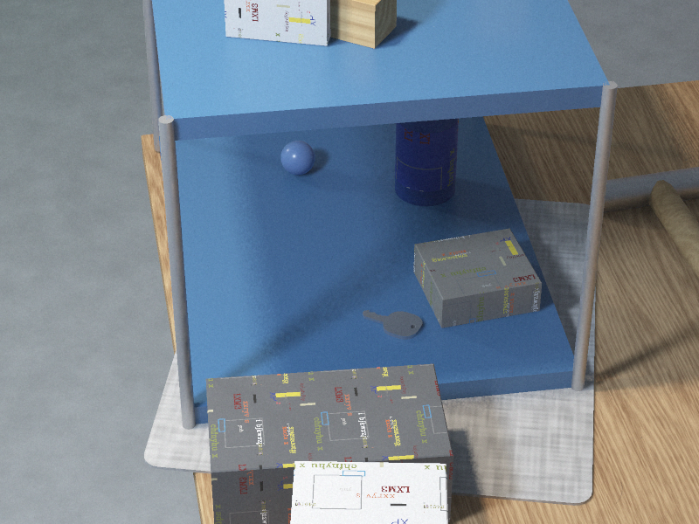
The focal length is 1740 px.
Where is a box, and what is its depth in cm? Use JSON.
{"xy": [316, 430], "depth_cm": 116.4}
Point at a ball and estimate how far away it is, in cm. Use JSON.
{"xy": [297, 157], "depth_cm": 146.6}
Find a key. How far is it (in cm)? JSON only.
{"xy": [397, 323], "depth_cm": 132.2}
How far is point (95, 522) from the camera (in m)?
2.341
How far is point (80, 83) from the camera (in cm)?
322.9
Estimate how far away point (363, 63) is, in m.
1.156
